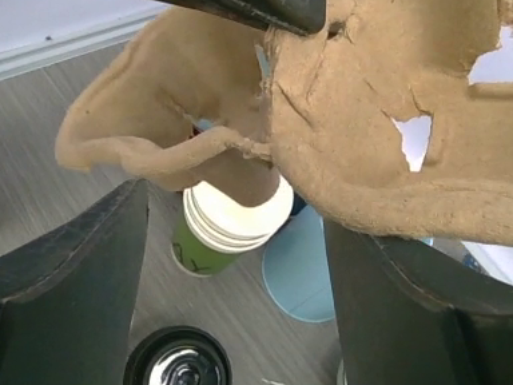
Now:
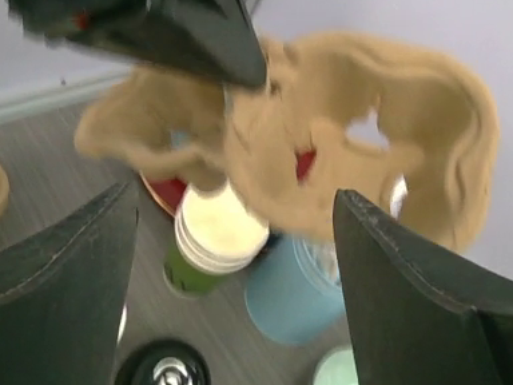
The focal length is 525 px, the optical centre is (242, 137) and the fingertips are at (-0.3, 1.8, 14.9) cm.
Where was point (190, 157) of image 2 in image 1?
[215, 146]
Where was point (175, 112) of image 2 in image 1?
[196, 95]
